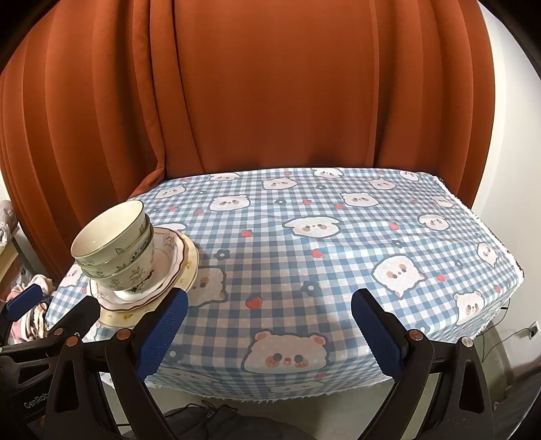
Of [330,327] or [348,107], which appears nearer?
[330,327]

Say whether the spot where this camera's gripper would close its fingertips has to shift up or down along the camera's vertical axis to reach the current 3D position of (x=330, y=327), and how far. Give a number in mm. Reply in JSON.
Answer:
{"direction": "down", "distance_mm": 85}

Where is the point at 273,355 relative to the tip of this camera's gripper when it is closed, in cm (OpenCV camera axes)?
(0.3, 10.8, 8.6)

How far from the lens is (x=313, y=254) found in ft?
1.15

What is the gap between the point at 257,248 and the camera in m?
0.37

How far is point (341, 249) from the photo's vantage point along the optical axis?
0.35 m

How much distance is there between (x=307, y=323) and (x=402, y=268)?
201 millimetres

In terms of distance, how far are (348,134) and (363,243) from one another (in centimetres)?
42.4

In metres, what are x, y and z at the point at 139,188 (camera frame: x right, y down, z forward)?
(-0.432, -0.147, 0.589)

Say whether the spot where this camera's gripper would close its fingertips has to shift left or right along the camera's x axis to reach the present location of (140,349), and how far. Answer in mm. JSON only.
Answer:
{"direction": "left", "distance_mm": 52}

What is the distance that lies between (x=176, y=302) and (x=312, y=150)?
2.158 feet

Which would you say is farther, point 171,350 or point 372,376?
point 372,376

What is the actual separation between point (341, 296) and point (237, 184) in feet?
1.45

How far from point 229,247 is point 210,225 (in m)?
0.09

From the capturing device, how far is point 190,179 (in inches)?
25.88

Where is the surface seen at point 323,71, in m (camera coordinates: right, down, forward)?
(0.161, -0.477, 0.468)

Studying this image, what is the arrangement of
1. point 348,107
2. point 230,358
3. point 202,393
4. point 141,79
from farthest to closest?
point 348,107 → point 141,79 → point 202,393 → point 230,358

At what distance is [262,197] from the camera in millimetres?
525

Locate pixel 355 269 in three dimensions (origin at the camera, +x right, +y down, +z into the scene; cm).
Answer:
(14.2, 6.1, 31.9)

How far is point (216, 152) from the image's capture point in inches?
24.72

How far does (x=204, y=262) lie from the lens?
13.52 inches

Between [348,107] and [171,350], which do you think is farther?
[348,107]

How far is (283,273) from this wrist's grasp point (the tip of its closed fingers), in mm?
194

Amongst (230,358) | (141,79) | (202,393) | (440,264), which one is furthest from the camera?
(141,79)

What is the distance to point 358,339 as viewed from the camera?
221 millimetres

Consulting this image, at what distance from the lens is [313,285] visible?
0.30 metres

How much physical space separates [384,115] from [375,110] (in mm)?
75
